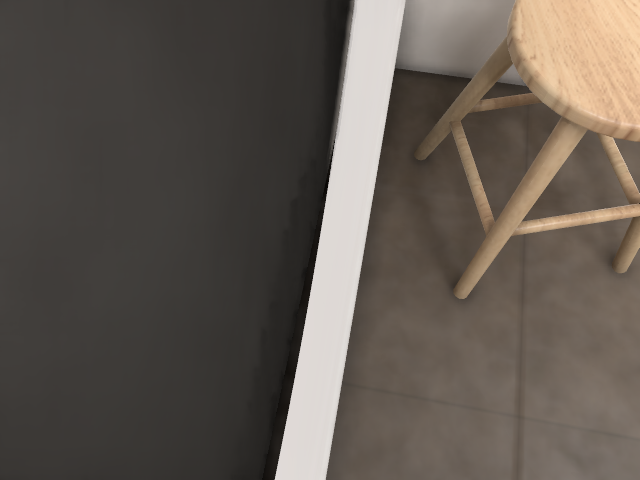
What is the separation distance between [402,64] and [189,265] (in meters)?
1.004

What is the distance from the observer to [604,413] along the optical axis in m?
0.890

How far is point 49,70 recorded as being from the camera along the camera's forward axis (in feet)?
0.523

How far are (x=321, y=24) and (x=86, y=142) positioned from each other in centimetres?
55.5

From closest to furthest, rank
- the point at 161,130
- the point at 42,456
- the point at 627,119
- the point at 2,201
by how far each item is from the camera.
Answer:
the point at 2,201, the point at 42,456, the point at 161,130, the point at 627,119

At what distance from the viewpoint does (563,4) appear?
67.1cm

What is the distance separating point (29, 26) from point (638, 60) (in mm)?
686

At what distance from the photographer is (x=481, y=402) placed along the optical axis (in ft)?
2.950

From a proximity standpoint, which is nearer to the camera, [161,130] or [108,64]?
[108,64]

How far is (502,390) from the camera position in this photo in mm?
907

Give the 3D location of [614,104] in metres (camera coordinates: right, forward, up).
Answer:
(0.334, 0.603, 0.154)

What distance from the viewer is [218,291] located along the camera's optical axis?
0.394 metres

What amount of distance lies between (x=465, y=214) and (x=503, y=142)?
0.198 metres

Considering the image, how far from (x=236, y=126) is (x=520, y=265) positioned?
78.1 cm

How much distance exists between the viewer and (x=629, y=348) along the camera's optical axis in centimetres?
93.6

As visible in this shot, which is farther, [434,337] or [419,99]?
[419,99]

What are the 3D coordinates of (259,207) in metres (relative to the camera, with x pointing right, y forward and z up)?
(-0.056, 0.489, 0.030)

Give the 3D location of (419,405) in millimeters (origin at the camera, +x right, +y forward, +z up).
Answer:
(168, 898, -280)

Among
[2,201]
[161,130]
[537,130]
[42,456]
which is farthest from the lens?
[537,130]

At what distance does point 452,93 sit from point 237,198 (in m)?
0.901

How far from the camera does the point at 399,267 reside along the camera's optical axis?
39.54 inches

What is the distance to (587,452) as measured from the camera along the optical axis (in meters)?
0.865

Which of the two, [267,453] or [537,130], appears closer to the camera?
[267,453]
